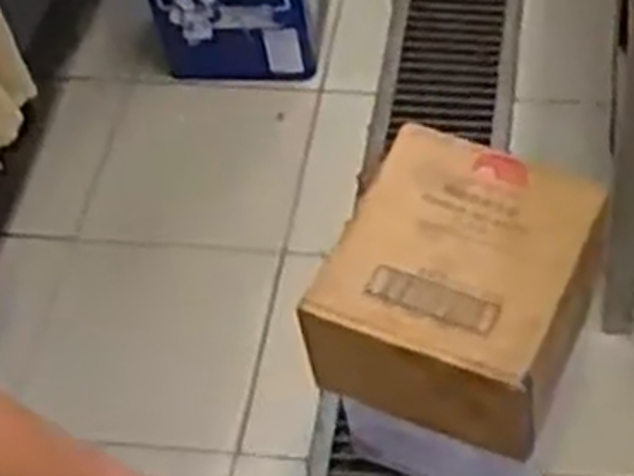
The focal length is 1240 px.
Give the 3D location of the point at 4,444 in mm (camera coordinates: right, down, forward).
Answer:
(-140, 92, 604)

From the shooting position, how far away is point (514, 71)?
2.147 m

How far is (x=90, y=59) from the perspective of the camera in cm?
205.4

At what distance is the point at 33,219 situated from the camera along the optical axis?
1874mm

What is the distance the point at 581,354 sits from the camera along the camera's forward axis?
64.04 inches

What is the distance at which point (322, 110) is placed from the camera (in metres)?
1.949

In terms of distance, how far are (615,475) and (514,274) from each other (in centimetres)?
40.3

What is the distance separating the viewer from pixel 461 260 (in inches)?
52.33

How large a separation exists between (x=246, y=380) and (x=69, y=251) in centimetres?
31.3

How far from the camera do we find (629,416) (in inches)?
62.15

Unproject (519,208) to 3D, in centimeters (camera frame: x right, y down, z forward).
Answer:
(22.2, -3.1, 135.4)

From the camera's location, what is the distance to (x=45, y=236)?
1877mm

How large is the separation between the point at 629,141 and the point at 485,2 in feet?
1.737

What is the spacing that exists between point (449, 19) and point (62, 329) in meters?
0.742

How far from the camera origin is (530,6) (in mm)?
2104

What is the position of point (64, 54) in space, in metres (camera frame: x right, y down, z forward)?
(-0.365, -0.270, 1.861)

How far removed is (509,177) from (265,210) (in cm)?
60.2
